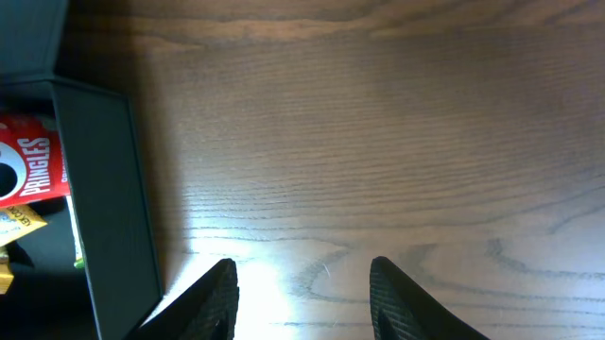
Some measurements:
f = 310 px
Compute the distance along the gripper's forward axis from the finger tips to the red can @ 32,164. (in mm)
about 110mm
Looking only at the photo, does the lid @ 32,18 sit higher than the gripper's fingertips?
yes
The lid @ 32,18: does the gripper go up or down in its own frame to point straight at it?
up
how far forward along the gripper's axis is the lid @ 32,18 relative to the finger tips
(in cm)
about 13.7cm
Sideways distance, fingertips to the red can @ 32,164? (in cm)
17.6cm left
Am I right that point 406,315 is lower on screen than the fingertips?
yes
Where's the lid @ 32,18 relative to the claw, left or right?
left
